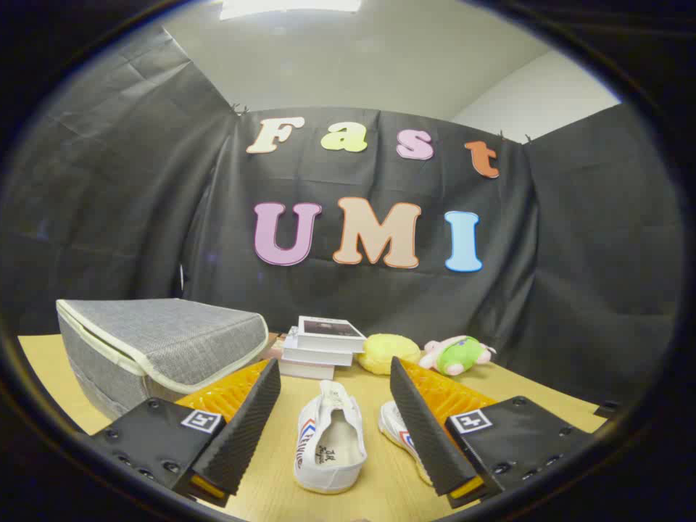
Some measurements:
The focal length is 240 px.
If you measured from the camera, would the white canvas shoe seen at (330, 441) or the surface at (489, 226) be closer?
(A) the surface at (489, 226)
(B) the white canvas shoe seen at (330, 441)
(B) the white canvas shoe seen at (330, 441)
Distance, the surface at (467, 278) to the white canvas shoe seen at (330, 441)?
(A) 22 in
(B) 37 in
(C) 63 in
(B) 37 in
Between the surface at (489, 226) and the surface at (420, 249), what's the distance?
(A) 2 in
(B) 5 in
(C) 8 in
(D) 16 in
(D) 16 in
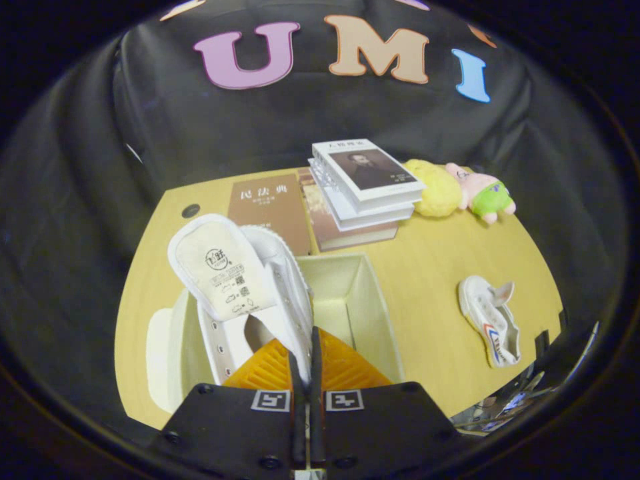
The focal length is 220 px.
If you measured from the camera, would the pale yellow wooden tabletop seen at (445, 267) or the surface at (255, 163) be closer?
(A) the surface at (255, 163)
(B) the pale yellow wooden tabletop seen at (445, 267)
(B) the pale yellow wooden tabletop seen at (445, 267)
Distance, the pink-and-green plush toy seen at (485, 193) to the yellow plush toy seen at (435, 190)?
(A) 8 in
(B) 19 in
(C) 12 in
(A) 8 in
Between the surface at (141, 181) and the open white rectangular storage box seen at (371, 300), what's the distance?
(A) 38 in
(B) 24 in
(A) 38 in
